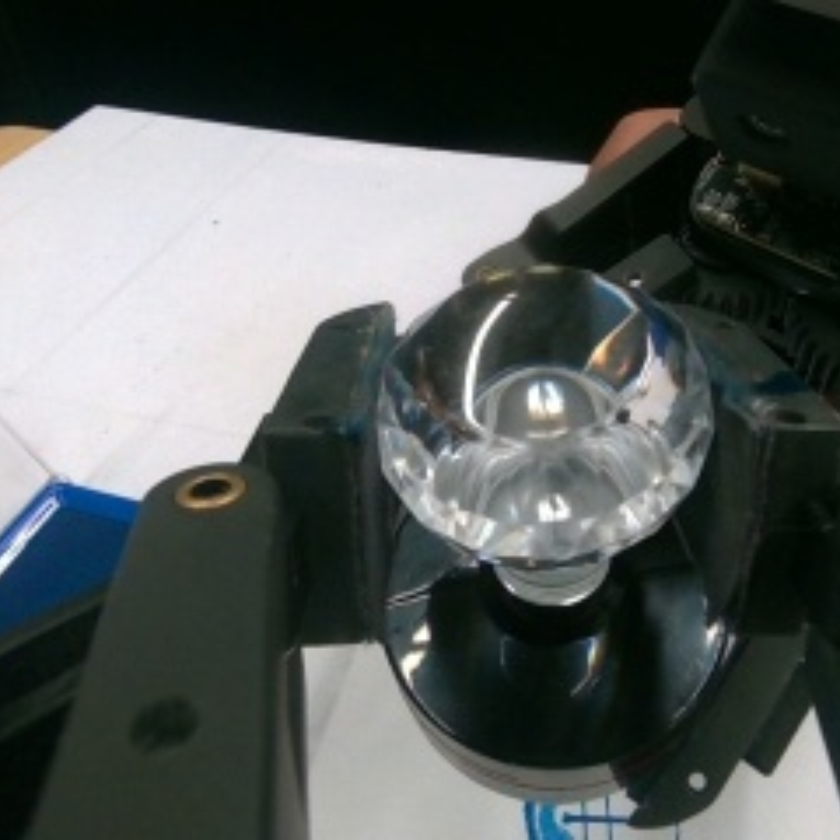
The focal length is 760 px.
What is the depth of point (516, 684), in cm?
9.8
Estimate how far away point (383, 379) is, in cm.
8.5
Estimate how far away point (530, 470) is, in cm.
7.5
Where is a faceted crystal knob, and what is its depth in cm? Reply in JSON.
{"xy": [544, 411], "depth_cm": 7.7}
